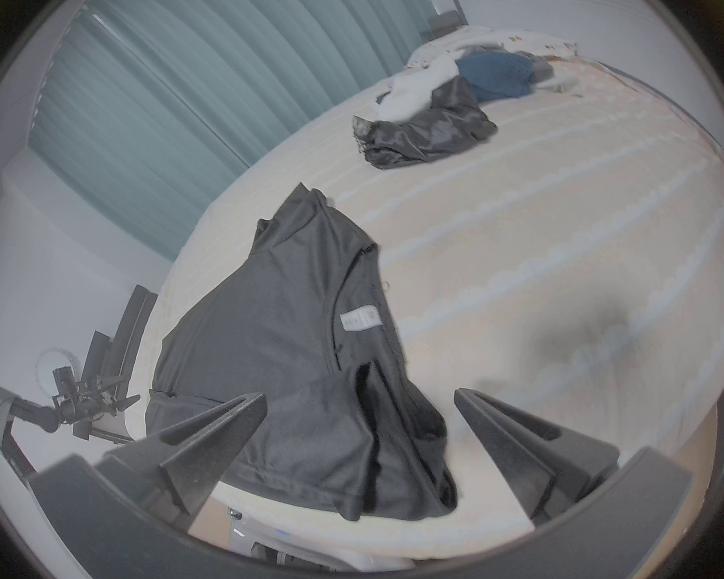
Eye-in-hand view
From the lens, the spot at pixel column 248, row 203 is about 23.5 in away.
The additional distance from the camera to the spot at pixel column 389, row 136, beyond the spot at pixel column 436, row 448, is 6.2 in.
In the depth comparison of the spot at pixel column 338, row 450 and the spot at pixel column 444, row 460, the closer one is the spot at pixel column 444, row 460.
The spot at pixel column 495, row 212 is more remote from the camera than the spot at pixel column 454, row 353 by 1.4 in.
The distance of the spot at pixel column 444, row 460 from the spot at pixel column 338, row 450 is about 3.0 in.
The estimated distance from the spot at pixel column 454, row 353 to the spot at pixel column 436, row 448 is 2.5 in.
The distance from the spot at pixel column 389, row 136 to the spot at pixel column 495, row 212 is 7.8 in.
